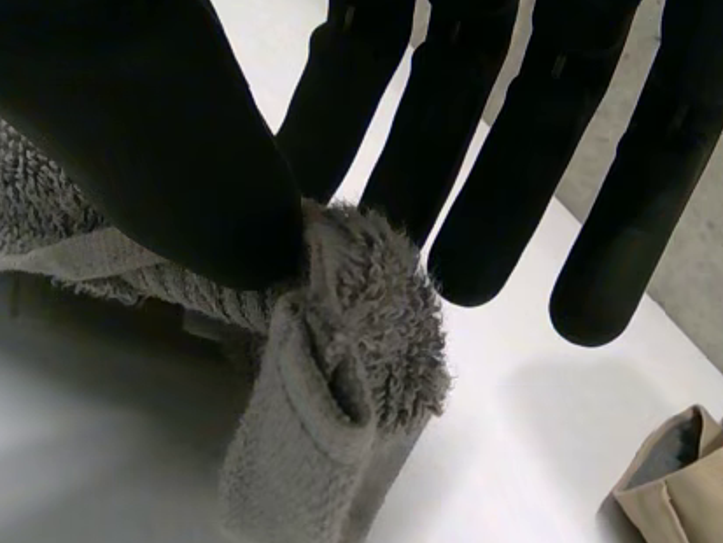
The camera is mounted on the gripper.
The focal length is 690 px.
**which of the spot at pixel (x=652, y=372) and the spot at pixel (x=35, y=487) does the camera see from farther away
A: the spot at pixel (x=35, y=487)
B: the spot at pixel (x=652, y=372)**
B

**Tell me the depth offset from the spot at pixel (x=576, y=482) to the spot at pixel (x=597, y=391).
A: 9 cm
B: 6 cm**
A

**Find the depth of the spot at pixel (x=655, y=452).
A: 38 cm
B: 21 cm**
A

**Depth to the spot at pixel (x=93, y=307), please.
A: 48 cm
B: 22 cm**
B

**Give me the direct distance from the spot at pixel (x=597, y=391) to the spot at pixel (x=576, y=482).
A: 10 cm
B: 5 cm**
A

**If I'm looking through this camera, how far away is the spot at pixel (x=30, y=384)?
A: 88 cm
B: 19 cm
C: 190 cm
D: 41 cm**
B

